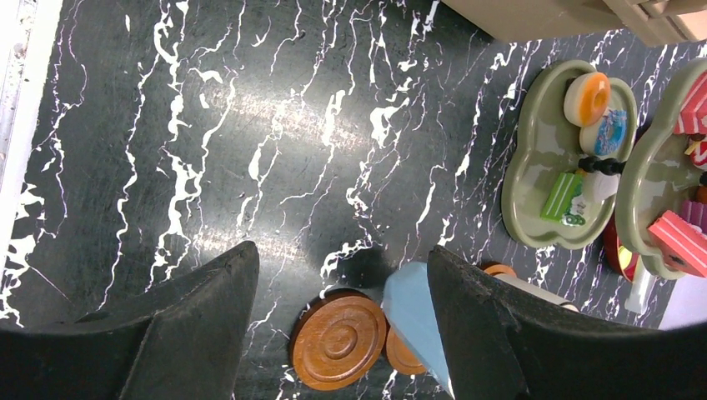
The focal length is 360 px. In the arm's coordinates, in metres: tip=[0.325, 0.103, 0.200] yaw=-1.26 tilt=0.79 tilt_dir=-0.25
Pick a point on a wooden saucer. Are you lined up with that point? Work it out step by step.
Wooden saucer: at (337, 341)
Going straight down, the gripper lands at: (242, 180)
Offset right in the picture ≈ 0.087 m
Offset up in the picture ≈ -0.179 m
Picture right, in the arm's axes = (cos(yaw), sin(yaw)) = (cos(-1.26), sin(-1.26)) = (0.306, -0.952)
Picture up, in the arm's axes = (-sin(yaw), cos(yaw)) = (0.952, 0.306)
Move = offset right × picture right + offset up × picture up = 0.087 × (0.306, -0.952) + (-0.179) × (0.952, 0.306) = (-0.144, -0.138) m
New position = tip + move = (0.325, 0.103) + (-0.144, -0.138) = (0.181, -0.035) m
Distance to move = √((-0.144)² + (-0.138)²) = 0.199 m
Lined up (within 0.02 m)? 0.199 ≥ 0.02, so no
